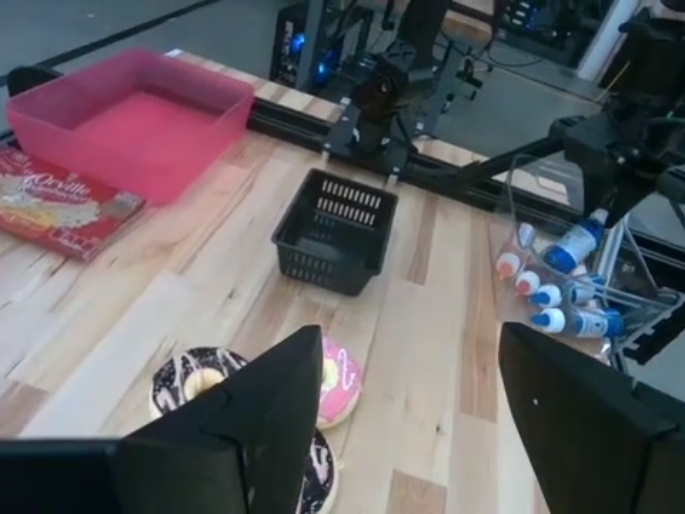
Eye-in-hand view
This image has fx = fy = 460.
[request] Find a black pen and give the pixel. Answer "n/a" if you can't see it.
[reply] n/a
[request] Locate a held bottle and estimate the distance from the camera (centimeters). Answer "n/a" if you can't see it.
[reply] 575,243, 52 centimetres
